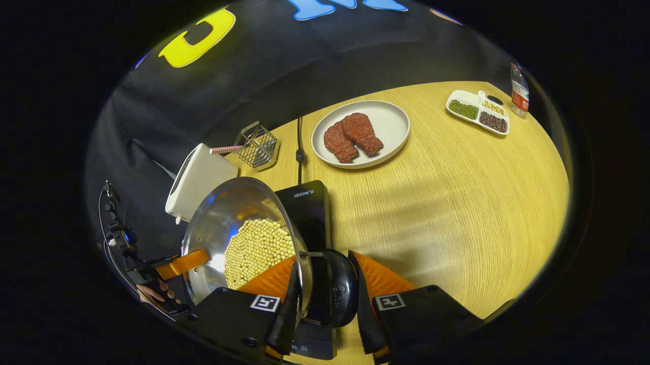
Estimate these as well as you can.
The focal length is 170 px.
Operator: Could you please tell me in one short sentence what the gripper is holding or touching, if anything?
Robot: The gripper appears to be holding the black handle of the metal pot.
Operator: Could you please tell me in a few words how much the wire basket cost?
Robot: Sorry, the photo can't show that.
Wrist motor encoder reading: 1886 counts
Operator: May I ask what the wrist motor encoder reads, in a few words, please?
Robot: It reads 1886 counts.
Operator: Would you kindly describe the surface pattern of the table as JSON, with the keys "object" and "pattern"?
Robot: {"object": "table", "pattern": "wood grain"}
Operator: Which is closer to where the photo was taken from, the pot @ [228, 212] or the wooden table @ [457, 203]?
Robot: the wooden table
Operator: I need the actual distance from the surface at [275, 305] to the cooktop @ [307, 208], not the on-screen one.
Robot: 17.0 centimeters
